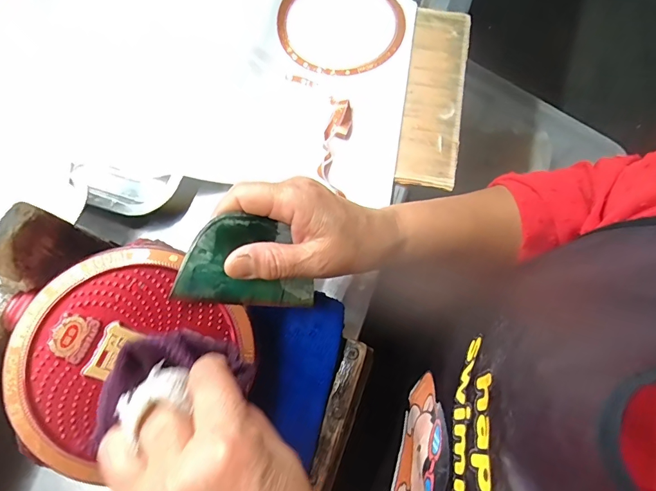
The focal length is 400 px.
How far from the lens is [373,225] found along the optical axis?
26.8 centimetres

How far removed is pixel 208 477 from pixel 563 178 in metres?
0.322

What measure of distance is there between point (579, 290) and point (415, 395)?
0.176 metres

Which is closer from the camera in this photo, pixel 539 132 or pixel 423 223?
pixel 423 223

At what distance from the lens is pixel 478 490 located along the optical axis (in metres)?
0.197

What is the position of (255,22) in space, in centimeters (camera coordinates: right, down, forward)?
(-7.9, -24.3, 43.7)

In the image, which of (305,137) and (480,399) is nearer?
(480,399)

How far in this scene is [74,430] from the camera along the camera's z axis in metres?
0.217

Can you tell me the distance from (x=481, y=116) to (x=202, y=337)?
3.328 ft

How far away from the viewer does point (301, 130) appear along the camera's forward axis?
436 mm

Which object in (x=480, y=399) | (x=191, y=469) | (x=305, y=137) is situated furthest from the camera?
(x=305, y=137)

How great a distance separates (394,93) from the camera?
1.381ft

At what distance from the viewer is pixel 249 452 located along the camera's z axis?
0.172 m

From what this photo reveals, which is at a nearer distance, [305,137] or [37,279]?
[37,279]

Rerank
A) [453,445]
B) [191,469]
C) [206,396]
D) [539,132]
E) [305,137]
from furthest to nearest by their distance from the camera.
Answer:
[539,132], [305,137], [453,445], [206,396], [191,469]

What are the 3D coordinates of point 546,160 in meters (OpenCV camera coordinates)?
(0.562, -0.219, 1.036)

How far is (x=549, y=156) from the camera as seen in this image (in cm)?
102.9

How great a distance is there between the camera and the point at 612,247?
223mm

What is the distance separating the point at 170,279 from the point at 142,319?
0.091 feet

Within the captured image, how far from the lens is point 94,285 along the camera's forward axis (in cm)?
23.4

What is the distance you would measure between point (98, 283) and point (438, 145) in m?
0.318

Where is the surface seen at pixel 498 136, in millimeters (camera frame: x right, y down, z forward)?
(443, -284, 1048)

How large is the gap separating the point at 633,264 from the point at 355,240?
0.147m
